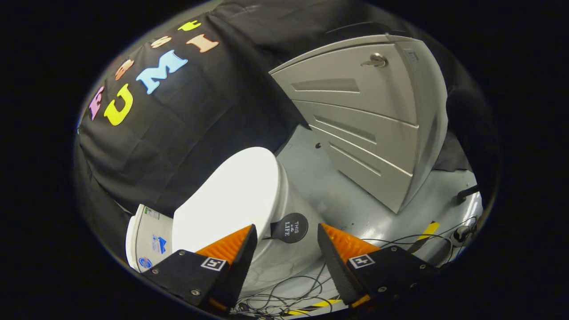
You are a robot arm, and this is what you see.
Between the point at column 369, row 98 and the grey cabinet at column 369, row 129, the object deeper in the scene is the grey cabinet at column 369, row 129.
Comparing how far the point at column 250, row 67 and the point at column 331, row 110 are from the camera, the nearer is the point at column 331, row 110.
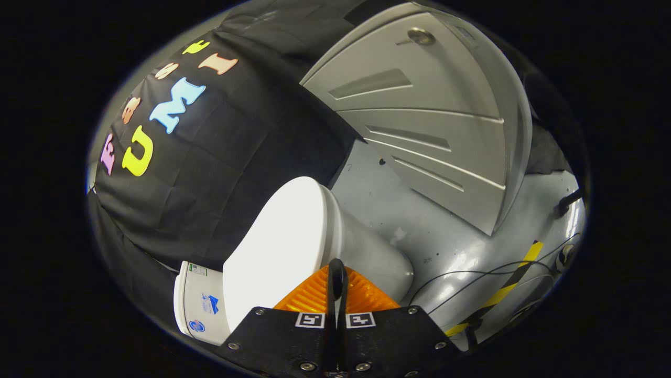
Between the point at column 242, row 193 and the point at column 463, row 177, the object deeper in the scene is the point at column 242, row 193.
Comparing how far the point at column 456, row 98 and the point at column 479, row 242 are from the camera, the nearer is the point at column 456, row 98.
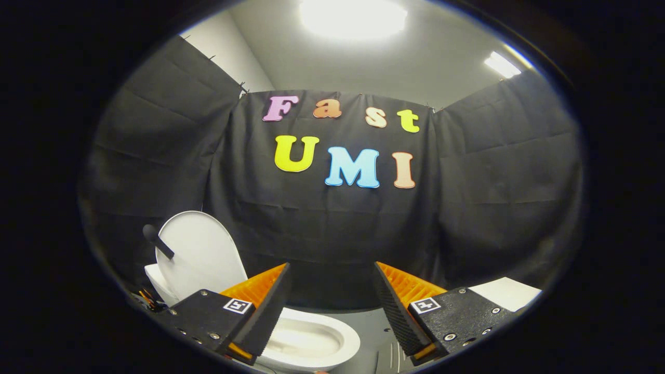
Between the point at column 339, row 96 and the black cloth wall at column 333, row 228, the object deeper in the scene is the point at column 339, row 96.
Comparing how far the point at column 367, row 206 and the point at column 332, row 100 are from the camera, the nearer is the point at column 367, row 206.
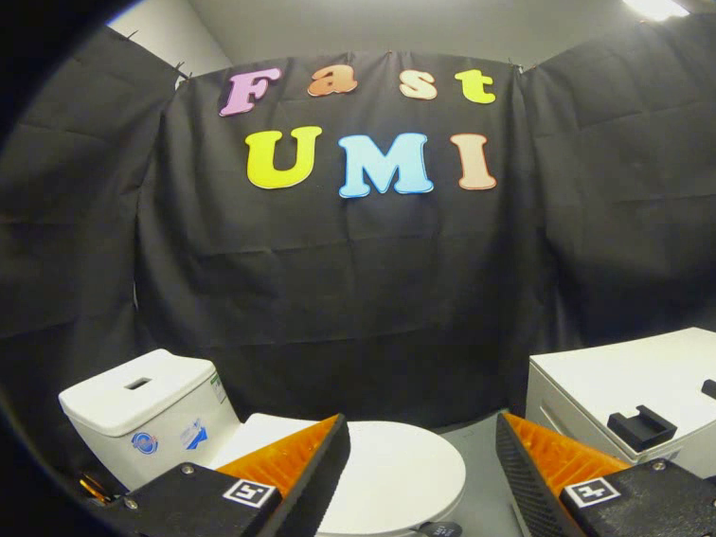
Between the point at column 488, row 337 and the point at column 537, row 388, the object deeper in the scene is the point at column 488, row 337.
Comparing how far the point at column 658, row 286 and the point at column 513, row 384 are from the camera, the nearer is the point at column 658, row 286.
